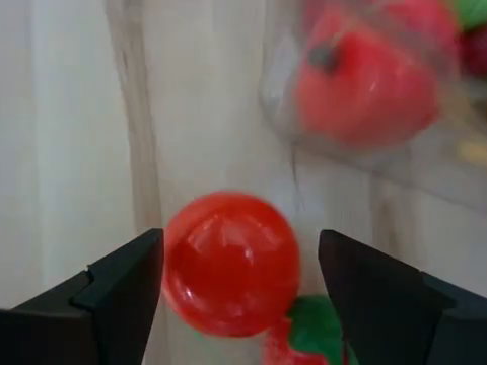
Prompt: Let me know the depth of the red tomato at (231, 277). Reply in plain English.
Response: Roughly 11.1 cm.

Prompt: I want to point straight at the red tomato at (231, 277). In my camera view, up or down? Reply in plain English.
Response: It has to go down to point at the red tomato at (231, 277).

